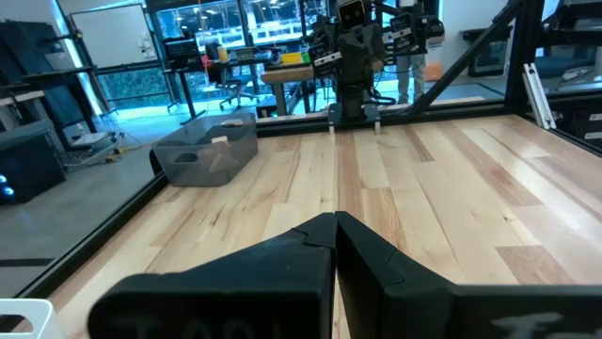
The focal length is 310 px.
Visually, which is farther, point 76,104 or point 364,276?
point 76,104

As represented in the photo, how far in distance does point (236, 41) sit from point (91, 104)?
212.5 cm

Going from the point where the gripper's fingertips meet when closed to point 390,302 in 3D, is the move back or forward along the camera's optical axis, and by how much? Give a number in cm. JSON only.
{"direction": "back", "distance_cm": 5.6}

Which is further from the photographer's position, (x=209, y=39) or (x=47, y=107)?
(x=209, y=39)

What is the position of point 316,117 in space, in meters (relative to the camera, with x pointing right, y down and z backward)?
(0.033, -0.146, -0.804)

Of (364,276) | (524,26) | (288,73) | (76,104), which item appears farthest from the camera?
(76,104)

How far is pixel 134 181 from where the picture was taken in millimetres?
2878

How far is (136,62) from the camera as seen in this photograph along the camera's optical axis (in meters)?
4.31

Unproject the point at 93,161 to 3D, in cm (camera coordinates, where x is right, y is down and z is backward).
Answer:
(-241.6, -13.0, -346.7)

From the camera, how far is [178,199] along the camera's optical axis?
52.0 cm

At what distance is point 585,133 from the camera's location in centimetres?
68.4

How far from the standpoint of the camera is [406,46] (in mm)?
536

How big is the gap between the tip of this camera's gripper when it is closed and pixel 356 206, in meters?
0.33

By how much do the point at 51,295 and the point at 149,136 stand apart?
4082mm

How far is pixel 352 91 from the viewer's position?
27.81 inches

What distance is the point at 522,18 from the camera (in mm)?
612

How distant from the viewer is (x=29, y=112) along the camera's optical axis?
3239mm

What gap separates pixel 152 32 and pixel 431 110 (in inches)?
175.48

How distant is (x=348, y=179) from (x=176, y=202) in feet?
0.95

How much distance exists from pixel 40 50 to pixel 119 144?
129.1 cm

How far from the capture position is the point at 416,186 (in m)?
0.46

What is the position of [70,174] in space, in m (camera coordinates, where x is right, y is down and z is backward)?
(-2.535, 0.020, -3.268)

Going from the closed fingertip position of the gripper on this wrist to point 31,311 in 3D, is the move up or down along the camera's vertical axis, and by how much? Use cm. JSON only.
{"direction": "down", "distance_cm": 7.9}

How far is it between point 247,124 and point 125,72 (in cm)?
462.6

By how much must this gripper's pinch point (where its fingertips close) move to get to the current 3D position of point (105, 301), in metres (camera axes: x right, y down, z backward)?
(-0.033, -0.004, 0.074)

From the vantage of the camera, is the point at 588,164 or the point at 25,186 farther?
the point at 25,186

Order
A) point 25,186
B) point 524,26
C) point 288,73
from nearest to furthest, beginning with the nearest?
point 524,26, point 288,73, point 25,186
